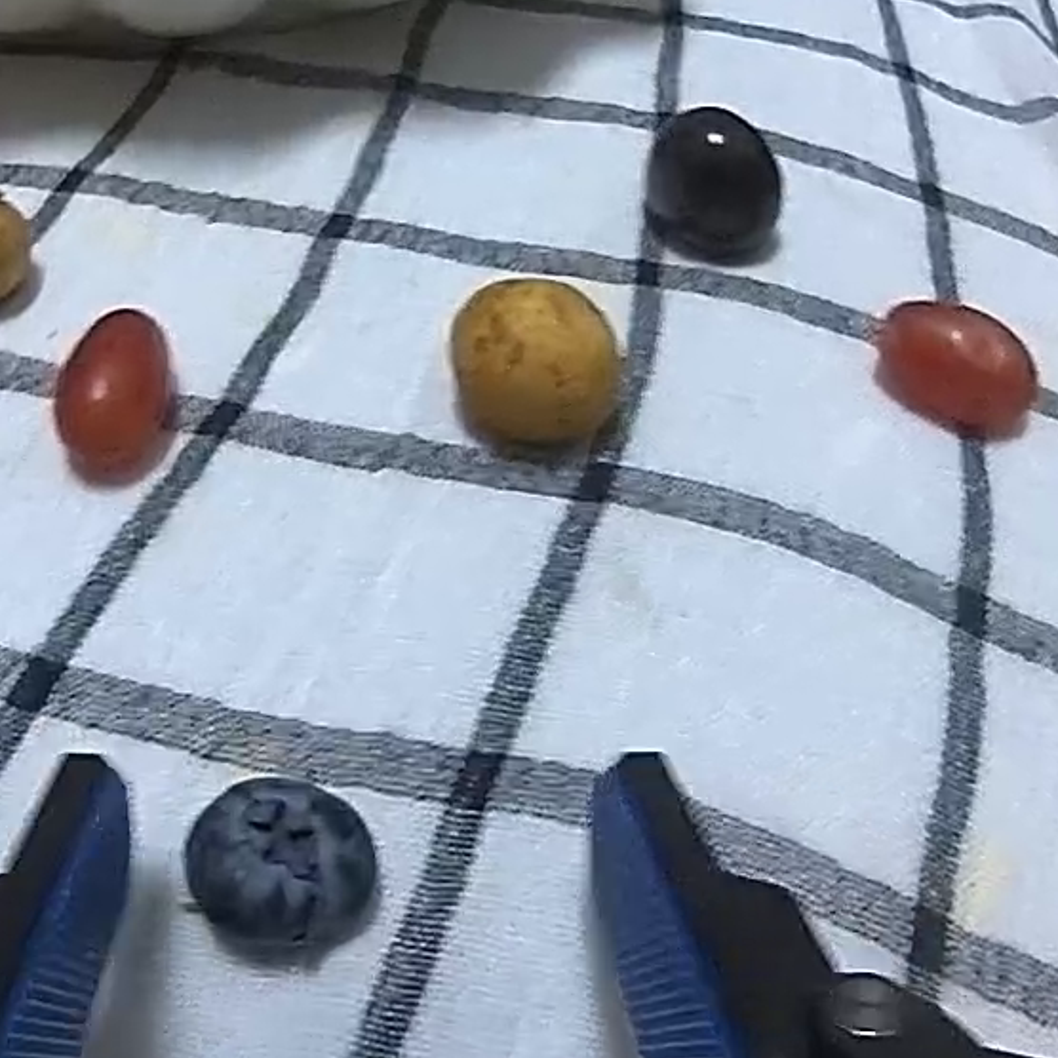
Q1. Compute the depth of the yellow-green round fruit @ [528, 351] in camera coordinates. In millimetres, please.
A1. around 170 millimetres

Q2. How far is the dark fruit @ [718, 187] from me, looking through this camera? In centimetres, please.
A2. around 20.2 centimetres

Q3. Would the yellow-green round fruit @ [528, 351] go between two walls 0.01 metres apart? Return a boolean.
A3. false

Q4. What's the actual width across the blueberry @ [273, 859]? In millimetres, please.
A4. around 21 millimetres

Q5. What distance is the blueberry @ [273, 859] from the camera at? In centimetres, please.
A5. around 12.4 centimetres

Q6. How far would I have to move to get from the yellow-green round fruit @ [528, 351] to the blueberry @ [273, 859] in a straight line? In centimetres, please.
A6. around 8.3 centimetres

